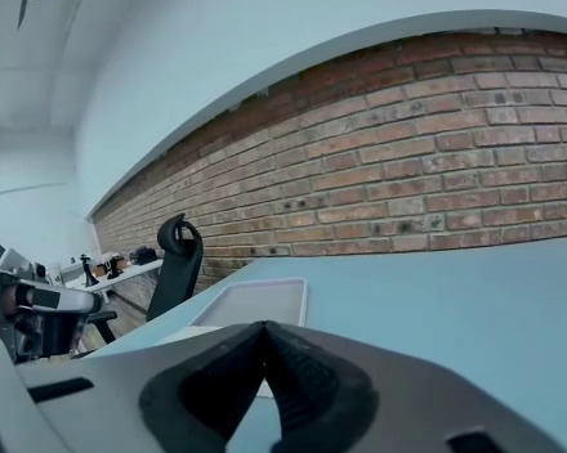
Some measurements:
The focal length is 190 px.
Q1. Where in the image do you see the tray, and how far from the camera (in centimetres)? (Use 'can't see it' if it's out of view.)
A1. (x=258, y=299), 46.0 cm

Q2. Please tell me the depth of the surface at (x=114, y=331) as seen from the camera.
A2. 149.0 cm

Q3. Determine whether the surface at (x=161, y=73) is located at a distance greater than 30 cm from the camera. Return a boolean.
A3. true

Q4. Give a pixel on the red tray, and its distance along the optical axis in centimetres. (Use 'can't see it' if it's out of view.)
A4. can't see it

